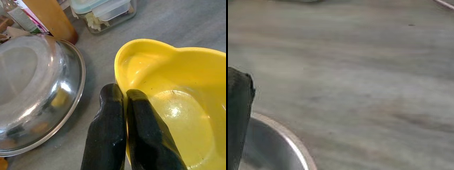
### Please report the distance between the lens and the point at column 399, row 57. Measure in centimeters. A rough figure will do. Return JSON.
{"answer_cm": 32}

### How far back from the lens is the point at column 302, row 116? Measure in centimeters. A rough figure will do. Return JSON.
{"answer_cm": 25}

### The point at column 395, row 89 is how far from the camera? Measure in centimeters. A rough figure will do. Return JSON.
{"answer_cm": 28}

